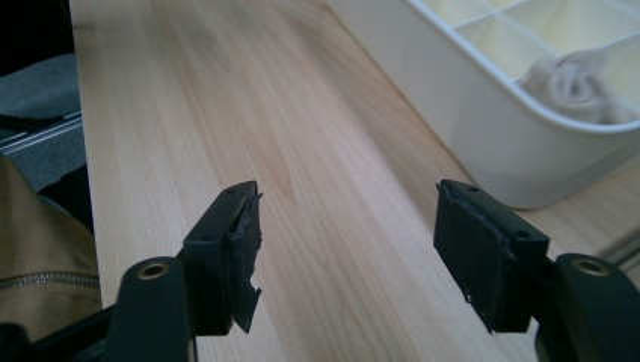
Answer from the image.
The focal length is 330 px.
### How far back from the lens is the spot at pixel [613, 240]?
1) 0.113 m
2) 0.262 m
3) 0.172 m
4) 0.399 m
3)

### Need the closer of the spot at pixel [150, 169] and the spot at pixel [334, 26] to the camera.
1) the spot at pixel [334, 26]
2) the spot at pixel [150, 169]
2)

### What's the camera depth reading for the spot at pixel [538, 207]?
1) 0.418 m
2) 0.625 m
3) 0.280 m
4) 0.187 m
4)

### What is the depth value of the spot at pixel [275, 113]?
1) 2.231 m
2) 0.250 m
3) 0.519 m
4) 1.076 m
2)

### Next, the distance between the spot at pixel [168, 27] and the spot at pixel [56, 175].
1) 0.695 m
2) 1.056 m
2)

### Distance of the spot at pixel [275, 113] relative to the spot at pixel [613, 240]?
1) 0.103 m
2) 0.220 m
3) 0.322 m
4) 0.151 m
2)

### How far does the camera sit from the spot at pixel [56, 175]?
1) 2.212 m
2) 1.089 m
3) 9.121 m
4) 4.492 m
2)

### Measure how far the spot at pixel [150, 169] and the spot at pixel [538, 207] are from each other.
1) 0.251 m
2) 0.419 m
1)

